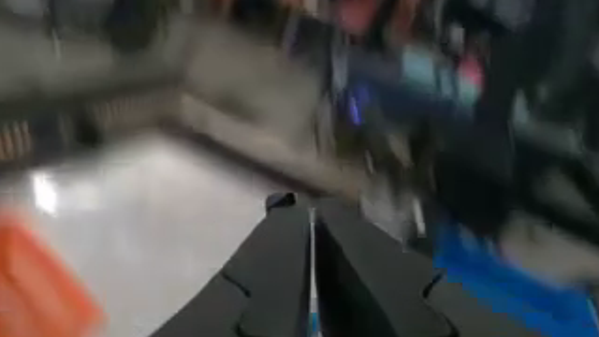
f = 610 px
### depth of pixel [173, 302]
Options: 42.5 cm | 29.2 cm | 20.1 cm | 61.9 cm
42.5 cm

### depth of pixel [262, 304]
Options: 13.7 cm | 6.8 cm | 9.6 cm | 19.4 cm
6.8 cm

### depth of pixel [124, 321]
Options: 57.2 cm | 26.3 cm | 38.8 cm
38.8 cm

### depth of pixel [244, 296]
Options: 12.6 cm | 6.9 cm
6.9 cm

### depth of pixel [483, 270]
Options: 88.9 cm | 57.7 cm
57.7 cm

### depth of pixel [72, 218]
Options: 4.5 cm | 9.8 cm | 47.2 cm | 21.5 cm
47.2 cm

